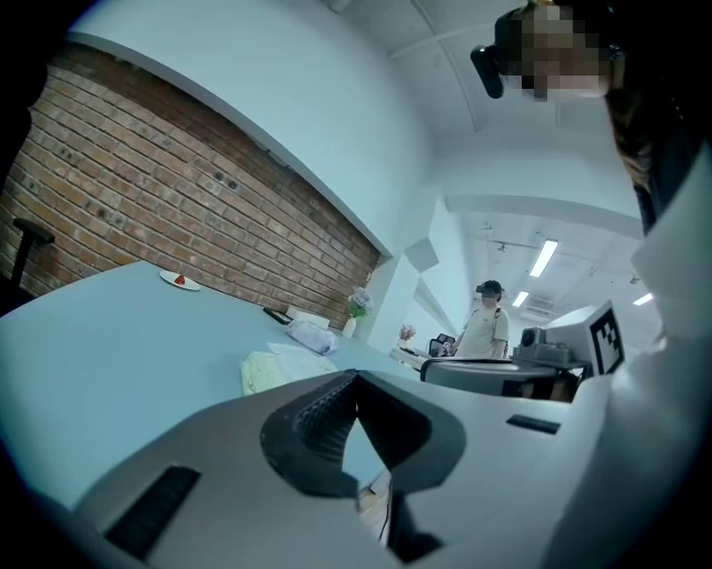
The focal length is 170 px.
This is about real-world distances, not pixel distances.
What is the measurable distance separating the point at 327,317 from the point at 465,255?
326.9cm

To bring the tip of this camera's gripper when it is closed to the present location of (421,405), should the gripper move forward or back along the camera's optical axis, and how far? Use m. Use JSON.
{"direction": "back", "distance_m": 0.049}

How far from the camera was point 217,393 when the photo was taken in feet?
0.533

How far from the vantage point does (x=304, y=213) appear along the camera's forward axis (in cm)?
83.5

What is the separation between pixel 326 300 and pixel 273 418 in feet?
3.370

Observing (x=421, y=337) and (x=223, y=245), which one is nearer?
(x=223, y=245)

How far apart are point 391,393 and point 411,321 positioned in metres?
2.425

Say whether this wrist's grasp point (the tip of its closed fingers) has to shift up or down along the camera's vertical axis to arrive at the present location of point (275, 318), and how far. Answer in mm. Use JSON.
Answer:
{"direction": "down", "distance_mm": 83}

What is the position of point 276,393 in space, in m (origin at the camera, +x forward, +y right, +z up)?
(0.073, -0.040, -0.056)

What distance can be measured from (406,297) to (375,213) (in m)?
0.739

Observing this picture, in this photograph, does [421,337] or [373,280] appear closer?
[373,280]

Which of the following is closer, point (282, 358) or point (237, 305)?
point (282, 358)

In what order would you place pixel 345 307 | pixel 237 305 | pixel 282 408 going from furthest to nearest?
pixel 345 307 → pixel 237 305 → pixel 282 408

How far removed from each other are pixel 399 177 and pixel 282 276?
112.8 centimetres

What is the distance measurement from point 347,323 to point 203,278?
2.611ft

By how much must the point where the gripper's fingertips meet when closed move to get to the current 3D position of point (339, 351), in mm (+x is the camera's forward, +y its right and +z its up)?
(532, -69, -208)

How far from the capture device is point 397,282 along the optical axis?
1262 mm

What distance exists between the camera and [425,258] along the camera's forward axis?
1.341 m

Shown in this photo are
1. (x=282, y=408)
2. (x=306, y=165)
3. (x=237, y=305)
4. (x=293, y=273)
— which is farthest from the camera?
(x=293, y=273)

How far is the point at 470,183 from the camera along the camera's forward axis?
1.181m

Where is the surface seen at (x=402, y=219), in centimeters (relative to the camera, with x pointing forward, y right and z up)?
(126.2, 37.5, 53.4)

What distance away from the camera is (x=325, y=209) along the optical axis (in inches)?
36.13

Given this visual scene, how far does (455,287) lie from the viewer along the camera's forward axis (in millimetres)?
2801

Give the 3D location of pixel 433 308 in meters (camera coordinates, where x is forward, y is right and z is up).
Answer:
(2.530, 1.249, -0.356)

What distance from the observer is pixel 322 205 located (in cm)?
89.6

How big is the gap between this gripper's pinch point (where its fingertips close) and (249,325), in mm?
490

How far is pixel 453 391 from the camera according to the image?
67 millimetres
